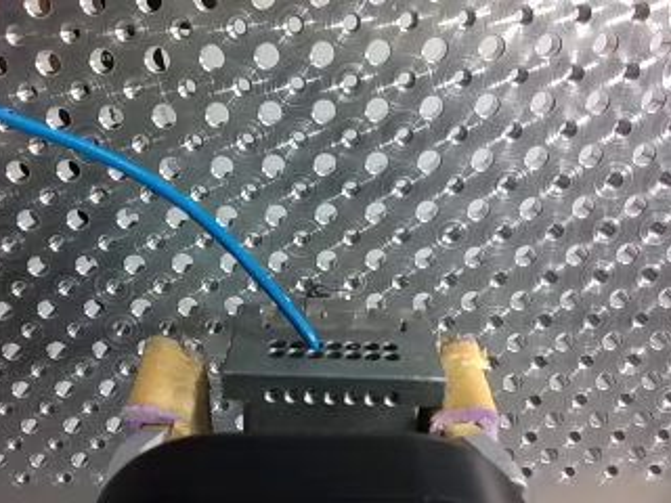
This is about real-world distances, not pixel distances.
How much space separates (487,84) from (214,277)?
0.130m

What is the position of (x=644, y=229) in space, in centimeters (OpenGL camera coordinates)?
(12.2, 0.9, -25.7)

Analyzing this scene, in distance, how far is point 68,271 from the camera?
0.258 meters

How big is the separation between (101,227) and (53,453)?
119 millimetres

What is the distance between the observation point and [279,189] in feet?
0.812

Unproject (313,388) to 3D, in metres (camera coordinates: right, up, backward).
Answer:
(-0.004, -0.025, -0.115)

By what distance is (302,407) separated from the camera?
0.117 m

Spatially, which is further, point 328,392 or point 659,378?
point 659,378

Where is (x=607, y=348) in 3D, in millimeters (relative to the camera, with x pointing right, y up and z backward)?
(116, -42, -276)

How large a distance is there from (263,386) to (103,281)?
0.167 m

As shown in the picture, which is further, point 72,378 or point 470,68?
point 72,378

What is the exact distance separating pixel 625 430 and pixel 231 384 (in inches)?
9.33

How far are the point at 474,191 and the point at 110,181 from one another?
0.467 feet

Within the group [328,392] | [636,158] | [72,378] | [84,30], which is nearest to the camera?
[328,392]

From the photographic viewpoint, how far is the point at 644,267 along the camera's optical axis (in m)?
0.262

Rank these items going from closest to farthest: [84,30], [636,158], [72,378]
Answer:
[84,30] < [636,158] < [72,378]

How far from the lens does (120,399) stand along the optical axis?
280 millimetres

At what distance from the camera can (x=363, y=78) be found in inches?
9.18

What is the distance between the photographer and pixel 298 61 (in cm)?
23.0

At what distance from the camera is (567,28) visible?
0.229 meters

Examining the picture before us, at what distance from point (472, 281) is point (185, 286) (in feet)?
0.391

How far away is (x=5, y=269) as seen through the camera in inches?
10.12

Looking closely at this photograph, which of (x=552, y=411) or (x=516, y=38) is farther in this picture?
(x=552, y=411)
